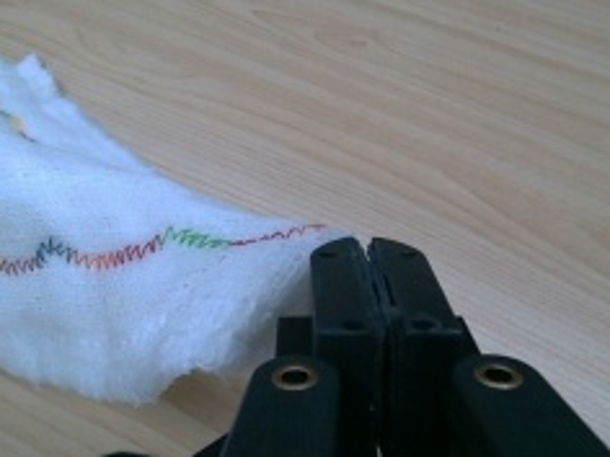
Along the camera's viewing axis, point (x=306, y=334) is 8.4 centimeters out.
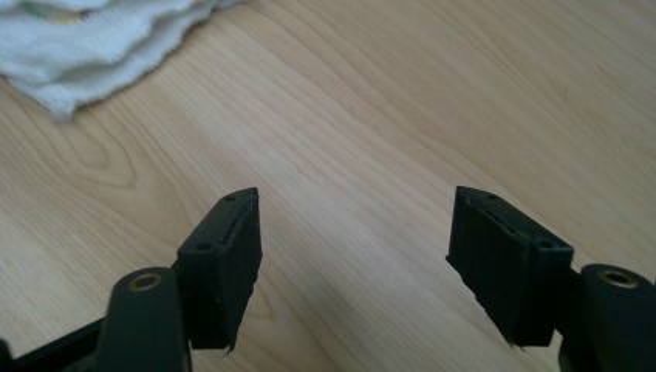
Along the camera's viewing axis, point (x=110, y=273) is 12.1 centimeters out.
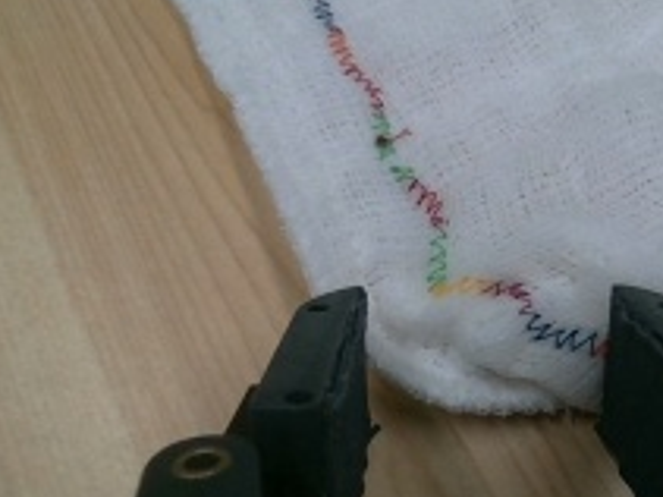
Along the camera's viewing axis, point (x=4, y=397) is 11.9 centimeters out.
